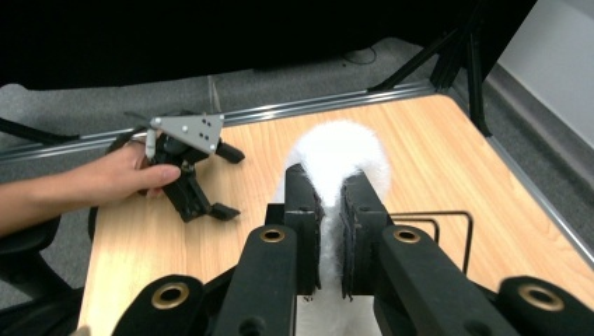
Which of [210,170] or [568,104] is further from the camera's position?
[568,104]

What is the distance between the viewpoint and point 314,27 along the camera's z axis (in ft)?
4.497

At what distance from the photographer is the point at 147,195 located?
39.6 cm

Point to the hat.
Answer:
(343,158)

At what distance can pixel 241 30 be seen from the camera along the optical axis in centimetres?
129.1

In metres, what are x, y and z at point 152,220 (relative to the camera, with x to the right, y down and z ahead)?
(-0.194, 0.071, 0.408)

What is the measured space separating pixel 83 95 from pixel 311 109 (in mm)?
1152

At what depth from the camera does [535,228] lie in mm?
396

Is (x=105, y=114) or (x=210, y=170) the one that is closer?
(x=210, y=170)

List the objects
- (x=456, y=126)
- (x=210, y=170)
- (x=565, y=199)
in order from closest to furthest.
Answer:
(x=210, y=170) < (x=456, y=126) < (x=565, y=199)

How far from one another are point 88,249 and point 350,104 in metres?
1.195

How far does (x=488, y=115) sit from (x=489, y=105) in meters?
0.071

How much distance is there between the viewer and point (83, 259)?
105.4 cm

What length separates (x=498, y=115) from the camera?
137.4cm

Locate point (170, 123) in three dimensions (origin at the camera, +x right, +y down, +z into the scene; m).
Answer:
(-0.130, -0.045, 0.314)

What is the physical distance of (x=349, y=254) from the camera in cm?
8.4

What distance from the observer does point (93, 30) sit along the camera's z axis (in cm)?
116.2

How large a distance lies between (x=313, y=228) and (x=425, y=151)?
445 millimetres
